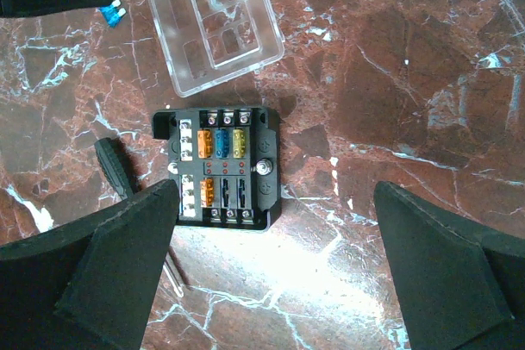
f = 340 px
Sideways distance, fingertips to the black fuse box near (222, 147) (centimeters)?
3.2 centimeters left
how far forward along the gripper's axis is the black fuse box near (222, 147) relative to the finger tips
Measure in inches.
2.6 inches
